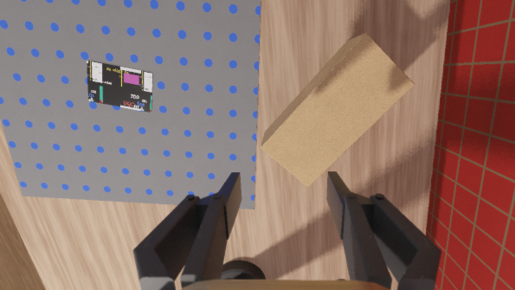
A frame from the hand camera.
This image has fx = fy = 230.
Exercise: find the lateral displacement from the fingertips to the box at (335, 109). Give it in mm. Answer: Right by 55 millimetres.
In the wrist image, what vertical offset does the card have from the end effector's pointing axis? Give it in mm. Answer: Up by 62 millimetres.
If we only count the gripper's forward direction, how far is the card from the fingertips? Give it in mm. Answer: 163 millimetres.
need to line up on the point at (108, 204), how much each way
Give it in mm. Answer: Left by 274 millimetres, down by 121 millimetres.
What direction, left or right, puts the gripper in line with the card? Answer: Left.
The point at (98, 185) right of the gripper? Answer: No.
